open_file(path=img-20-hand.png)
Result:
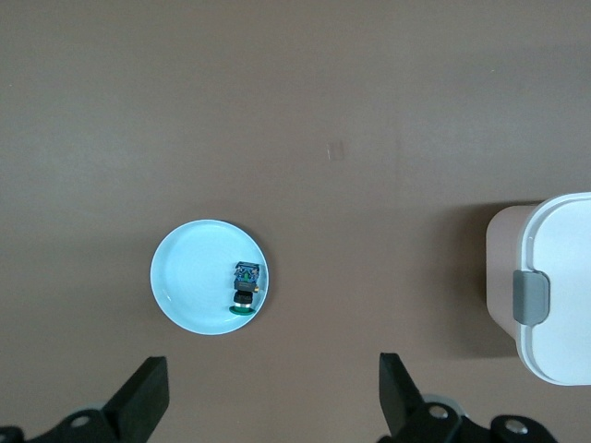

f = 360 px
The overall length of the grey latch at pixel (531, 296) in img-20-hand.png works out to 0.068m.
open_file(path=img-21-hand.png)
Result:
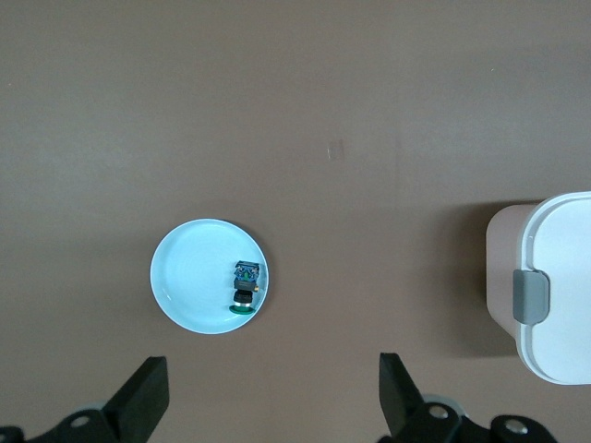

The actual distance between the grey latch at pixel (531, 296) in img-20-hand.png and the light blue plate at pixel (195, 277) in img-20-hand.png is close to 0.466m.
